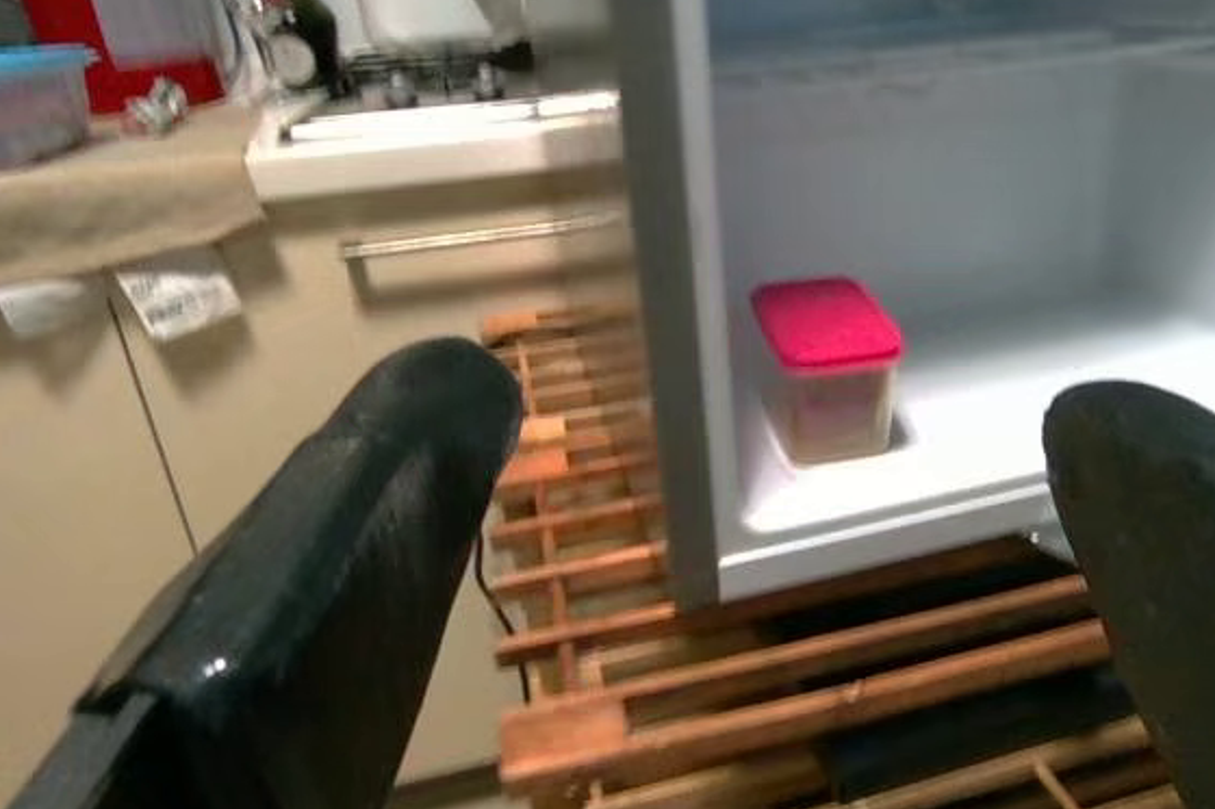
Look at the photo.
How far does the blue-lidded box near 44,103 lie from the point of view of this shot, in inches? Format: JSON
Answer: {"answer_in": 28}
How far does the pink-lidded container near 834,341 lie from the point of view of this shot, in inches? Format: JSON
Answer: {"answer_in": 17}
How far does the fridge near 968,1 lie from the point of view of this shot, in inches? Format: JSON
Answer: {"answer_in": 27}
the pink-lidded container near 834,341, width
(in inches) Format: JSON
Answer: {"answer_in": 2}
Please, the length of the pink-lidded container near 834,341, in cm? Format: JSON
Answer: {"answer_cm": 10}
